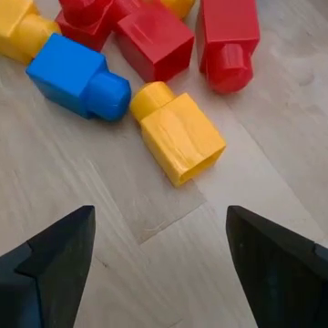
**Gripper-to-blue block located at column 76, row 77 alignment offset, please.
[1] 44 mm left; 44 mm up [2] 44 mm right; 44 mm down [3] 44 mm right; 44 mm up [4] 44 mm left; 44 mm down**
[1]

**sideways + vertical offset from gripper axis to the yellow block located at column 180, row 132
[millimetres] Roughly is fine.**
14 mm right; 17 mm up

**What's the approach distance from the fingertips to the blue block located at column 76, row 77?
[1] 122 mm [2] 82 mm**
[2]

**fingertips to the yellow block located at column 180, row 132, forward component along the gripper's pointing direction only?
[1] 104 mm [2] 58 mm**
[2]

